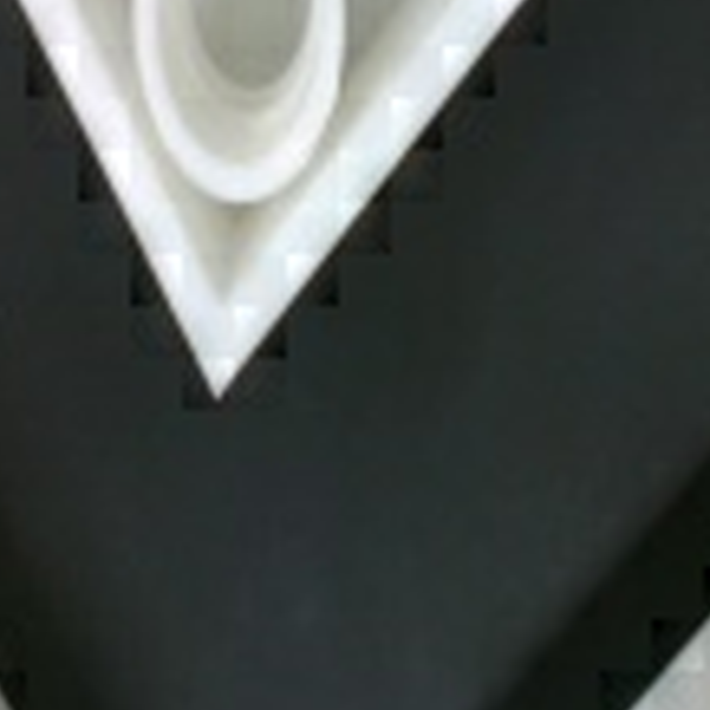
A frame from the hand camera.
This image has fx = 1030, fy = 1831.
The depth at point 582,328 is 20.1 centimetres.
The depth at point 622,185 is 19.5 centimetres.
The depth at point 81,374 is 19.8 centimetres.
